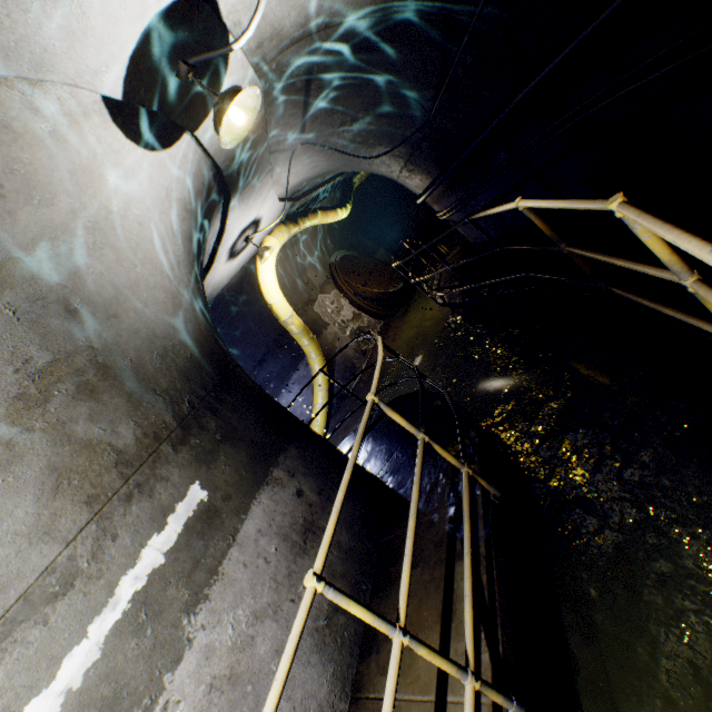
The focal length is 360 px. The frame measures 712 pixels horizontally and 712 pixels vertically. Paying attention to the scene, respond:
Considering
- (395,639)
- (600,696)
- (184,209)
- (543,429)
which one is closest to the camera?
(395,639)

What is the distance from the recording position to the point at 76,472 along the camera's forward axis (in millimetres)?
2295

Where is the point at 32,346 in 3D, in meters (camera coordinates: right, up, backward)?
(-2.00, 0.06, -2.20)

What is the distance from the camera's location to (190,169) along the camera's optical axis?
11.8 ft

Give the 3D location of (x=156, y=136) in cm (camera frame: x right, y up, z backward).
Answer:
(-162, 179, -290)

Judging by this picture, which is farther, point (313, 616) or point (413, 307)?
point (413, 307)

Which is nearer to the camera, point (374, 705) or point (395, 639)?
point (395, 639)

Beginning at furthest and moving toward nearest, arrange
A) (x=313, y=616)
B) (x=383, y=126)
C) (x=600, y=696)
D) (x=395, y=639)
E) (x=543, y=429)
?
(x=383, y=126) → (x=543, y=429) → (x=313, y=616) → (x=600, y=696) → (x=395, y=639)

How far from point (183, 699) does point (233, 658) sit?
0.33 metres

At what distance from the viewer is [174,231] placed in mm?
3457

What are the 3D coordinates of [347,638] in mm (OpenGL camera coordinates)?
(-67, -2281, -2879)

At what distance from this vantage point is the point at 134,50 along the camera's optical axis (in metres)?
2.16

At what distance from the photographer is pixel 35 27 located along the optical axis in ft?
5.41

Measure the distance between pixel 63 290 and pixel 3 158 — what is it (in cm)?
78

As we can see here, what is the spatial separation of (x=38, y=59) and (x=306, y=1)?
7.65 feet

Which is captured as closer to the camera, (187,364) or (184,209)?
(187,364)

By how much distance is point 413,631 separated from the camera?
8.38ft

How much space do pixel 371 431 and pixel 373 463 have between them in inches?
36.7

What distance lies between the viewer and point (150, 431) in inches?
109

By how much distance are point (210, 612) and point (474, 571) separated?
1.83 meters

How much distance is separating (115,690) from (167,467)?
1.26 m

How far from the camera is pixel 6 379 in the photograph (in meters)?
2.07

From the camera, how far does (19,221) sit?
81.6 inches
